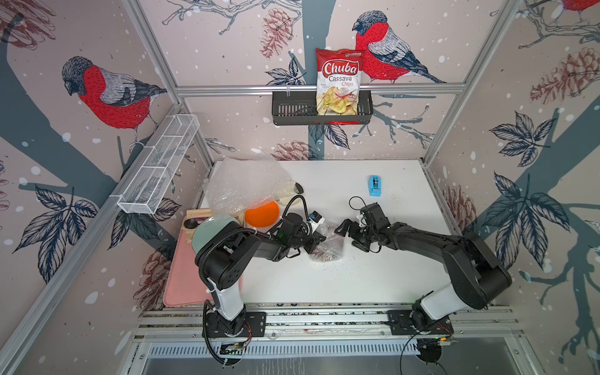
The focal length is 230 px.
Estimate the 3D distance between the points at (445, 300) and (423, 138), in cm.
83.6
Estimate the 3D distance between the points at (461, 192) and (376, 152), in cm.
43.5
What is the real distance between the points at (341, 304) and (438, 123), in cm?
92.4
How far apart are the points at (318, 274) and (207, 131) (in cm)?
84.0
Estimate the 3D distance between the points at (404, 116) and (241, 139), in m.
0.808
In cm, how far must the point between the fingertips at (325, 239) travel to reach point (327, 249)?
6.3
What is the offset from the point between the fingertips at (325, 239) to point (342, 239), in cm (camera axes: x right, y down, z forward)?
7.3, 0.5, 1.1
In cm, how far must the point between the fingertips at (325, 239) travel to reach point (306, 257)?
10.3
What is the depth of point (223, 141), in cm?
117.5
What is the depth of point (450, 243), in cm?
50.1
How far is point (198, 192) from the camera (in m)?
1.166
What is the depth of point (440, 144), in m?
1.152
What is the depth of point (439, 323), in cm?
74.1
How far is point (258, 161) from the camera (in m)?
1.242
